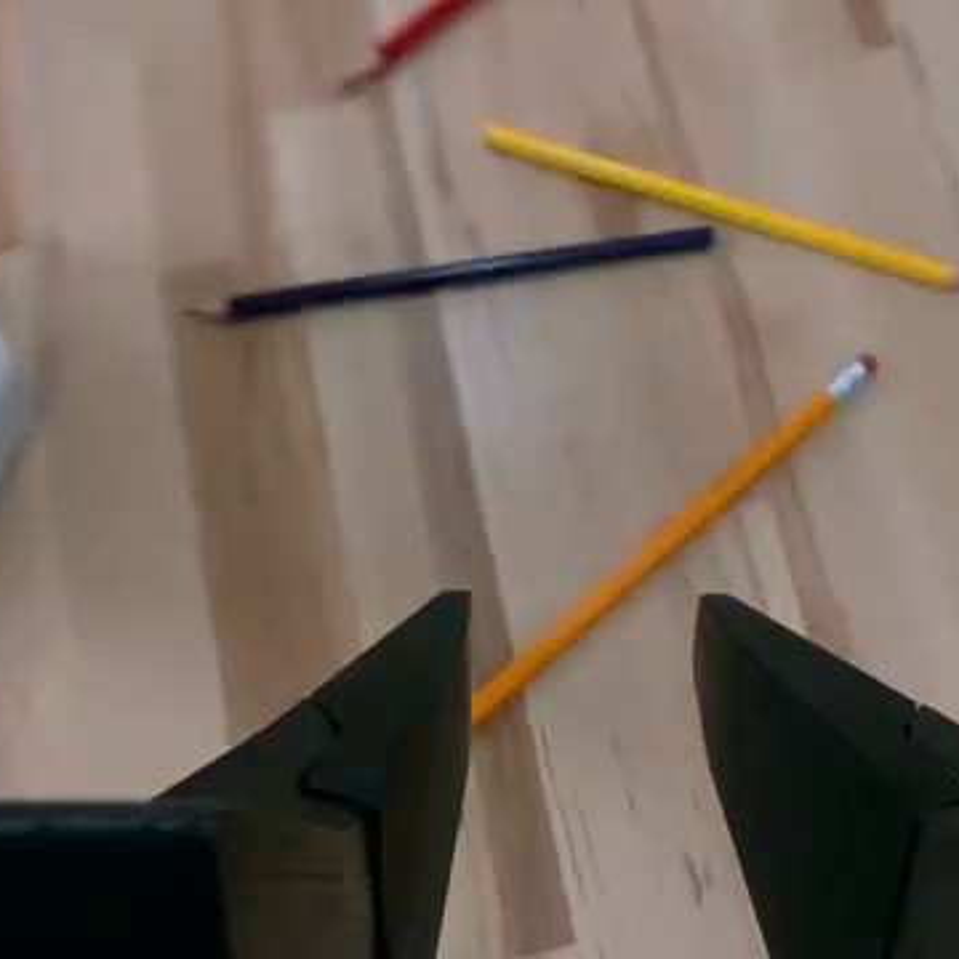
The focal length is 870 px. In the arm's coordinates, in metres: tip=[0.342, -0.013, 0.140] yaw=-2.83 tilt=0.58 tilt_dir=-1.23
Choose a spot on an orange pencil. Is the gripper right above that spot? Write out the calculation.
Orange pencil: pixel (736, 480)
Going straight down, the gripper lands at: (566, 669)
Error right in the picture ≈ 0.054 m
Error up in the picture ≈ 0.058 m
Picture right, in the arm's axes = (cos(yaw), sin(yaw)) = (cos(-2.83), sin(-2.83)) = (-0.952, -0.307)
Picture up, in the arm's axes = (-sin(yaw), cos(yaw)) = (0.307, -0.952)
Move = error right * picture right + error up * picture up = 0.054 * (-0.952, -0.307) + 0.058 * (0.307, -0.952) = (-0.034, -0.072) m
New position = tip + move = (0.342, -0.013) + (-0.034, -0.072) = (0.308, -0.085) m
Length of the move = sqrt((-0.034)^2 + (-0.072)^2) = 0.080 m
Lined up (within 0.02 m)? 0.080 >= 0.02, so no
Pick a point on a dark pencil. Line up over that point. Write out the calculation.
Dark pencil: pixel (475, 270)
Going straight down, the gripper lands at: (566, 669)
Error right in the picture ≈ -0.029 m
Error up in the picture ≈ 0.129 m
Picture right, in the arm's axes = (cos(yaw), sin(yaw)) = (cos(-2.83), sin(-2.83)) = (-0.952, -0.307)
Picture up, in the arm's axes = (-sin(yaw), cos(yaw)) = (0.307, -0.952)
Move = error right * picture right + error up * picture up = -0.029 * (-0.952, -0.307) + 0.129 * (0.307, -0.952) = (0.067, -0.114) m
New position = tip + move = (0.342, -0.013) + (0.067, -0.114) = (0.409, -0.127) m
Length of the move = sqrt(0.067^2 + (-0.114)^2) = 0.132 m
Already lined up (within 0.02 m)? 0.132 >= 0.02, so no
